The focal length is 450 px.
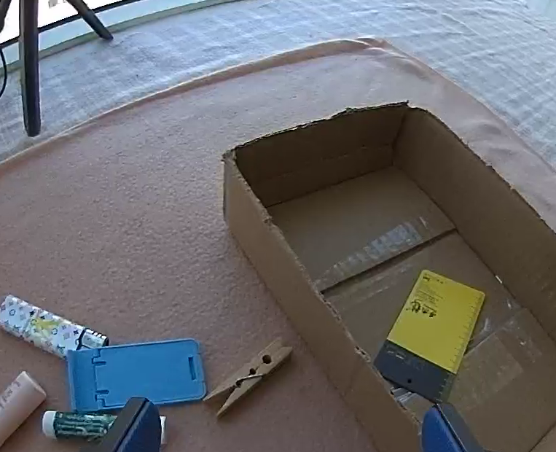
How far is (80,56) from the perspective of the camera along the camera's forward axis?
1.556ft

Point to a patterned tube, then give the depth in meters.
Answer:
(46,325), 0.243 meters

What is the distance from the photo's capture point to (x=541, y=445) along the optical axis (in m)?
0.22

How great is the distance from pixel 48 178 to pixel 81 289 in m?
0.12

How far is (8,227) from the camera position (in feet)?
0.98

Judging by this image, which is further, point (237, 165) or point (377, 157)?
point (377, 157)

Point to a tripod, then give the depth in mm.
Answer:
[31, 6], 336 mm

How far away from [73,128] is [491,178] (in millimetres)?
350

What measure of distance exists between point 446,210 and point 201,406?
0.23 meters

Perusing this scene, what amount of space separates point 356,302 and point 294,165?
105 millimetres

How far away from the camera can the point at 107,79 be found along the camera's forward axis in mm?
441

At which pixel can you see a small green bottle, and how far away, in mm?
(79,426), 202 mm

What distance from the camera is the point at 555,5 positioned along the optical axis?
1007mm

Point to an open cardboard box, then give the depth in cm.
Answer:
[261,232], 24.1 cm

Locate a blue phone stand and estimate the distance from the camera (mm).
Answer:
(137, 375), 232 mm

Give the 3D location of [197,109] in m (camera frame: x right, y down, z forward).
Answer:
(-0.075, -0.110, 0.406)

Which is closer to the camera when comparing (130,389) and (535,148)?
(130,389)

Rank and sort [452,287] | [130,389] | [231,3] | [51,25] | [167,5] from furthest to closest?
[231,3], [167,5], [51,25], [452,287], [130,389]

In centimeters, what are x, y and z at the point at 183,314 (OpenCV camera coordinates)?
(-5.9, 5.4, 26.9)

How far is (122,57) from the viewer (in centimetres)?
47.5

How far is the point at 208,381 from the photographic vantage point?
0.797 feet

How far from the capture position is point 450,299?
0.29 metres

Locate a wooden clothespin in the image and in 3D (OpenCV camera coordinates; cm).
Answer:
(250, 376), at (-1.6, 8.2, 23.6)
